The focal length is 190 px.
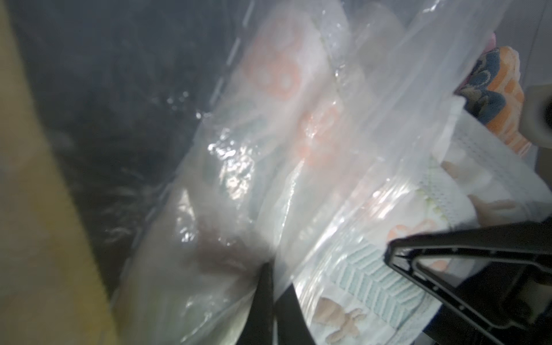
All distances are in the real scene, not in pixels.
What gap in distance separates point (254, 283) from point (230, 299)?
0.040 feet

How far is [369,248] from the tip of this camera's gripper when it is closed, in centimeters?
5.7

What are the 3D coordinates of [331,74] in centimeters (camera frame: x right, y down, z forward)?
(2.3, -3.4, 7.6)

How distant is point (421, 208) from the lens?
10.4cm

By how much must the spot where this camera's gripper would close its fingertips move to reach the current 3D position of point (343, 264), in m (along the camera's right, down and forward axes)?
(0.040, 0.001, 0.014)

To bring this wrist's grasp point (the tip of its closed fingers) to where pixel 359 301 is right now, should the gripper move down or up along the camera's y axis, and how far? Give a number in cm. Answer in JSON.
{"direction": "down", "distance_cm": 2.4}

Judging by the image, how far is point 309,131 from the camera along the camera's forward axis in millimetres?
78

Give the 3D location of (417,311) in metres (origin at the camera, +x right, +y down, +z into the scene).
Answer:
(0.091, 0.085, 0.123)

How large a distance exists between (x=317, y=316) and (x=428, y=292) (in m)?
0.07

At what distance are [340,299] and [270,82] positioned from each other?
4.62 inches

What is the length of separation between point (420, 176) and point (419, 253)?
4.3cm

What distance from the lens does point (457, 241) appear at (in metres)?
0.10

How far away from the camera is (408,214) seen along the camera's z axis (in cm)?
10.5

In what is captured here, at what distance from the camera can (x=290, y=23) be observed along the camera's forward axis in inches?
2.63

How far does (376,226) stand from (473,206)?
61mm

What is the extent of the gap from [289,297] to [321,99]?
7.2cm

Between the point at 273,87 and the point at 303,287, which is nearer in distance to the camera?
the point at 273,87

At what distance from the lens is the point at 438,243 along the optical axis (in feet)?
0.35

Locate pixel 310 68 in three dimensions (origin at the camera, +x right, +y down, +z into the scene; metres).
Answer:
(0.013, -0.034, 0.071)

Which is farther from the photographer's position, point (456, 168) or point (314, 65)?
point (456, 168)

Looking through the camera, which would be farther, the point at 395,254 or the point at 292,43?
the point at 395,254

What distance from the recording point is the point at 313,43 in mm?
70

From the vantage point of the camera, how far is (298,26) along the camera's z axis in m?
0.07

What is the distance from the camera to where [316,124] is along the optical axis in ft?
0.26
